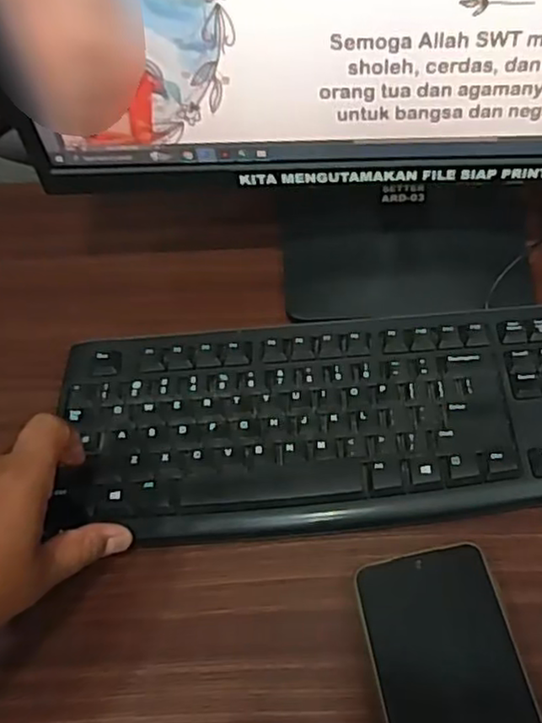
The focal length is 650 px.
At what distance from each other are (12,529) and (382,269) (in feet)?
1.023

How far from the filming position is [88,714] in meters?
0.336

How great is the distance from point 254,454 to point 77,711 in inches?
6.55

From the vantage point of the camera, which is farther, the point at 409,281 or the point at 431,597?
the point at 409,281

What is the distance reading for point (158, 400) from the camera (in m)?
0.435

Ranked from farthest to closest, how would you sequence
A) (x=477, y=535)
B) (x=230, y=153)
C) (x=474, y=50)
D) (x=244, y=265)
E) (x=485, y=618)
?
(x=244, y=265) → (x=230, y=153) → (x=474, y=50) → (x=477, y=535) → (x=485, y=618)

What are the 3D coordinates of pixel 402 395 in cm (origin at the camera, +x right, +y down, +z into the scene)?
(8.7, 2.3, 41.2)

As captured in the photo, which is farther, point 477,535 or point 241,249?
point 241,249

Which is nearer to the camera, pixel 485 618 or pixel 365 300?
pixel 485 618

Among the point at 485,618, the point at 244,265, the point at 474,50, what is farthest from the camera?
the point at 244,265

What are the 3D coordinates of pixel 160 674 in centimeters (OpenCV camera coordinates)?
(-5.8, 16.8, 34.3)

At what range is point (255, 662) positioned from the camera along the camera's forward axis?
0.340m

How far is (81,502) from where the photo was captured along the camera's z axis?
1.311ft

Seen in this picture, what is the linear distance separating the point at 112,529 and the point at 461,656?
20.6 cm

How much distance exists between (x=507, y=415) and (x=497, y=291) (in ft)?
0.387

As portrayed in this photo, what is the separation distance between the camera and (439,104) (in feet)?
1.374

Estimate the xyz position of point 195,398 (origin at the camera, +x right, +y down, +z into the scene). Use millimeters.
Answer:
(-46, 26, 433)

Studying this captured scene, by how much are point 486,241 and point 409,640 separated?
305 millimetres

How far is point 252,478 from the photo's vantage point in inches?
15.33

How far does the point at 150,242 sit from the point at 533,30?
33.6cm

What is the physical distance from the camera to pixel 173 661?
34.6cm

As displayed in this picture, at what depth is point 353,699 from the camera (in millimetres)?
316

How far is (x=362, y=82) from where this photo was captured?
16.30 inches
